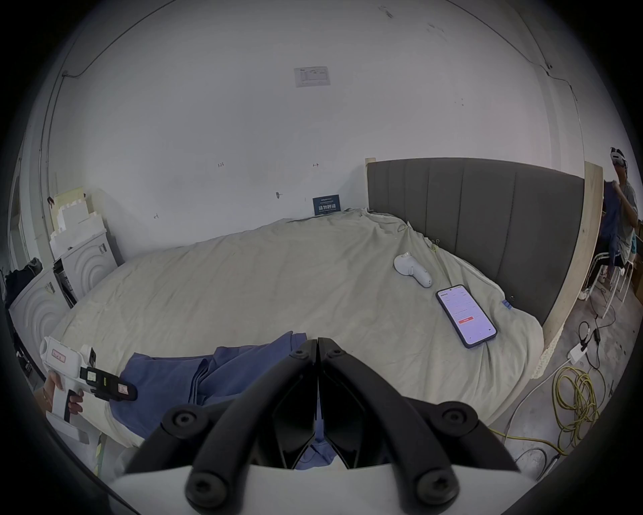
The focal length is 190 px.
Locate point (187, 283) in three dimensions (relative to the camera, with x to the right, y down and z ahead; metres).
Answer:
(-0.489, 0.094, 0.580)

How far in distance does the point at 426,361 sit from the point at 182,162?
5.106ft

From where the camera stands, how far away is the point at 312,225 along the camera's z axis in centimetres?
97.8

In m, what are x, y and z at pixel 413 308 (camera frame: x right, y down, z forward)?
(0.196, 0.109, 0.368)

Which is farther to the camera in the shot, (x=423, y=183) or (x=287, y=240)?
(x=287, y=240)

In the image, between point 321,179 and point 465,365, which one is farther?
point 321,179

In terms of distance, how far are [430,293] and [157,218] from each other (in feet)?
5.53

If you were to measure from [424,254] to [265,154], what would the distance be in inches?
41.84

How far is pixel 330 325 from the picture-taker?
0.37 meters

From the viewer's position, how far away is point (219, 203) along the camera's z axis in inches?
44.23

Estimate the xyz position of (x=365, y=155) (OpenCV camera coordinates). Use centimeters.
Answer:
(29.0, -68.2, 113.1)

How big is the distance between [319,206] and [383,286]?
0.91 meters

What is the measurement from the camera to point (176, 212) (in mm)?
1086

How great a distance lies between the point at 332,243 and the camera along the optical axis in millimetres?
706

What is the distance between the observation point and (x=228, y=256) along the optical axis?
0.76 metres

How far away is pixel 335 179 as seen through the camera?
118.0 cm

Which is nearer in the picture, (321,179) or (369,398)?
(369,398)

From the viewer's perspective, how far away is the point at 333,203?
1.24m

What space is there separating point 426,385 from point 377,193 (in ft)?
3.14

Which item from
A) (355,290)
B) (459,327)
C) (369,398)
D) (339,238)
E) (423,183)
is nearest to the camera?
(369,398)

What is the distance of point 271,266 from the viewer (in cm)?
62.4

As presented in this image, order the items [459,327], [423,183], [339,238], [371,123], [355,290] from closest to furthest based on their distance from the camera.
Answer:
[459,327]
[355,290]
[423,183]
[339,238]
[371,123]

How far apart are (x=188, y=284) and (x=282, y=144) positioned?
95.9 centimetres
